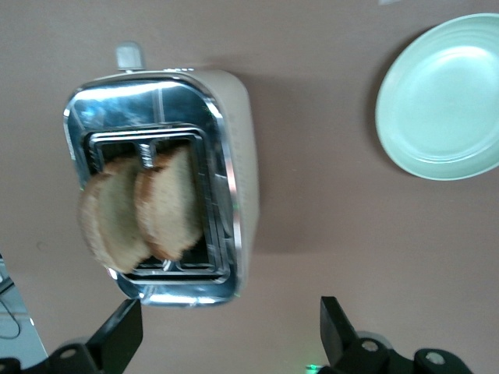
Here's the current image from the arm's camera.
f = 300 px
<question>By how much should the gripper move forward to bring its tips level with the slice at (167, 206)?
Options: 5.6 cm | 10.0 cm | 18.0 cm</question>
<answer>10.0 cm</answer>
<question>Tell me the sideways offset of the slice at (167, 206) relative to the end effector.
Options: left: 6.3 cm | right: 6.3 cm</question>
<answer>left: 6.3 cm</answer>
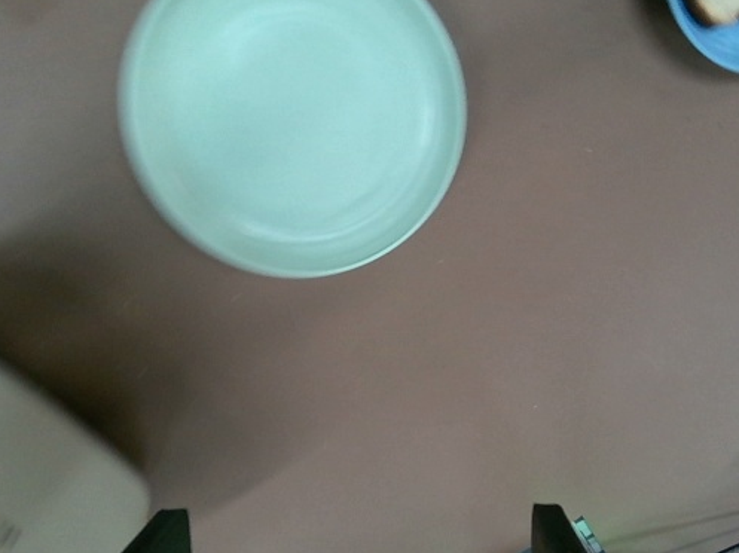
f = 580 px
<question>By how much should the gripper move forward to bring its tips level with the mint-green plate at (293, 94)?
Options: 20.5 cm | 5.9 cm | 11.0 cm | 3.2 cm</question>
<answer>20.5 cm</answer>
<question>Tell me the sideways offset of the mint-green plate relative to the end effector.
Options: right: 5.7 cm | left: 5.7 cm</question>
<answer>left: 5.7 cm</answer>
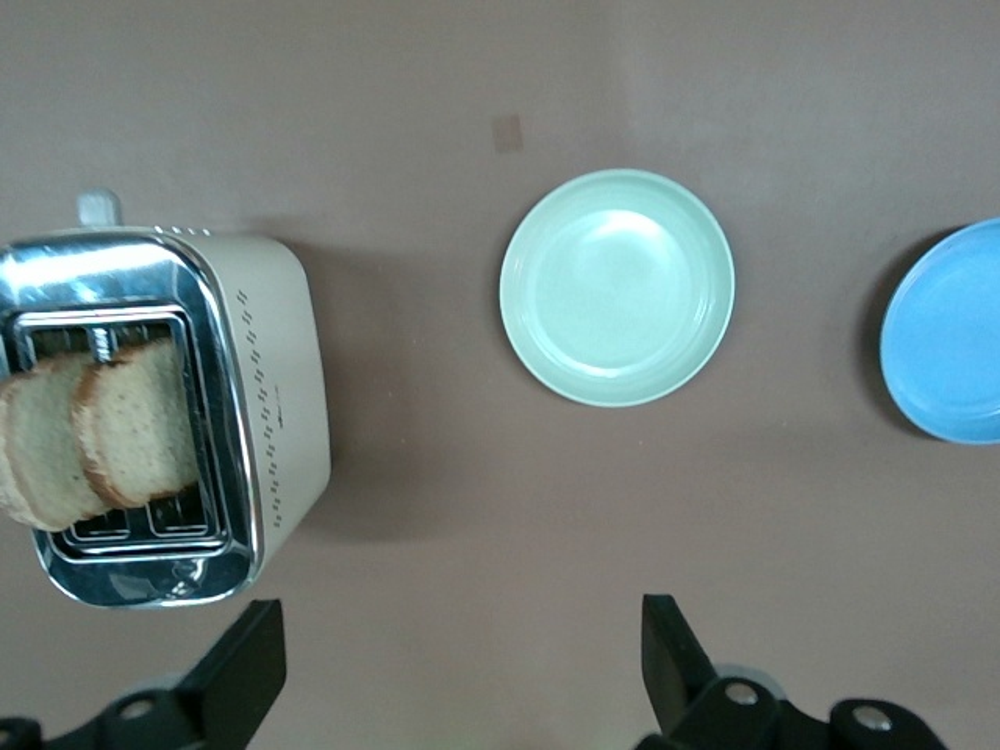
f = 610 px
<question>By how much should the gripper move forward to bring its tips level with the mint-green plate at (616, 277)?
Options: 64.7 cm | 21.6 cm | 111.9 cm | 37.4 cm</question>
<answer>37.4 cm</answer>
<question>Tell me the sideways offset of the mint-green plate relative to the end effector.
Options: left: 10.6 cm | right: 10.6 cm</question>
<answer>right: 10.6 cm</answer>
